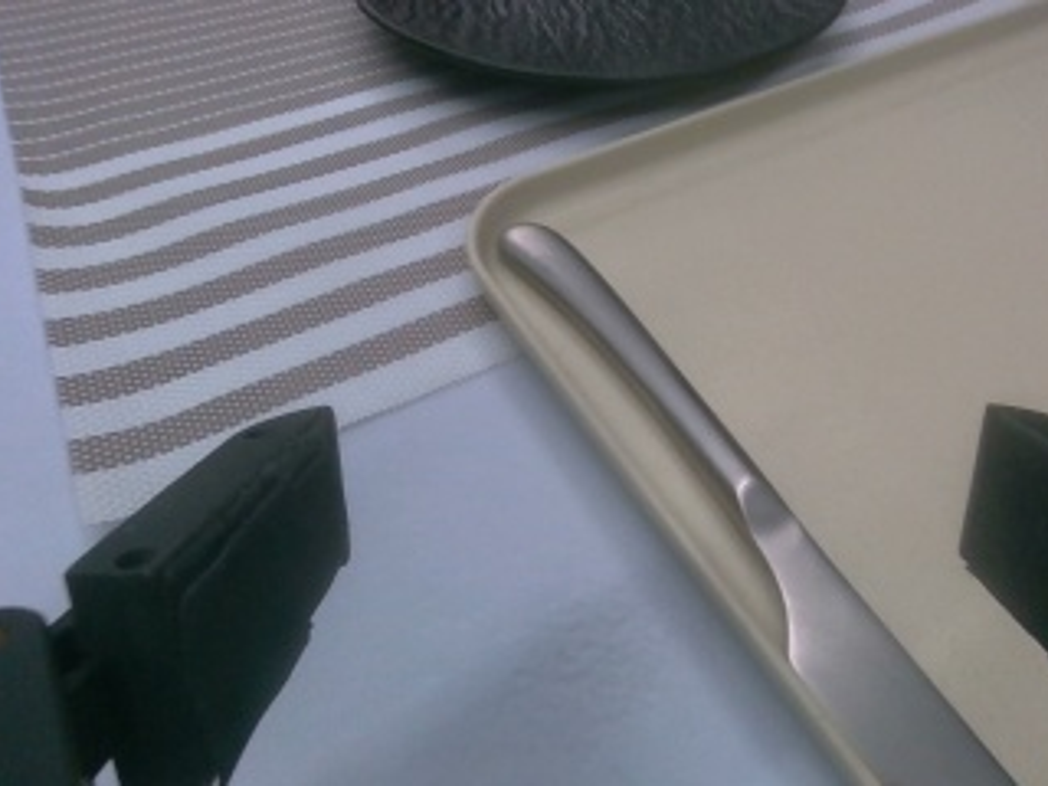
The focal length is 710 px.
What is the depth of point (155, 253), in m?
0.212
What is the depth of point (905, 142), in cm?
25.4
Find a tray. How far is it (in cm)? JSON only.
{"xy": [951, 230], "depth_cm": 22.6}
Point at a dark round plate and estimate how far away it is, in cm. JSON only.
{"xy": [545, 40], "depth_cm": 28.2}
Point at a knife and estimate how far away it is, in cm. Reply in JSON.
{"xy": [918, 745], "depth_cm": 13.5}
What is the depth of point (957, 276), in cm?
21.4
